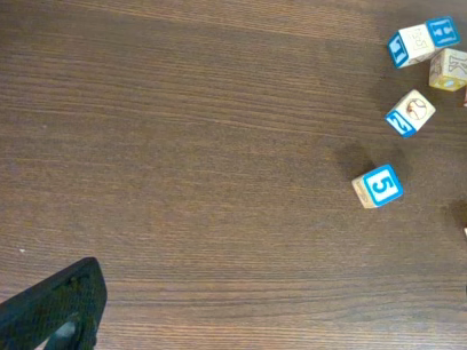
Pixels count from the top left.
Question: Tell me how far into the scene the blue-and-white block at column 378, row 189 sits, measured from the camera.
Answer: Around 331 mm.

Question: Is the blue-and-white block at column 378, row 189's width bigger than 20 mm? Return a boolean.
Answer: True

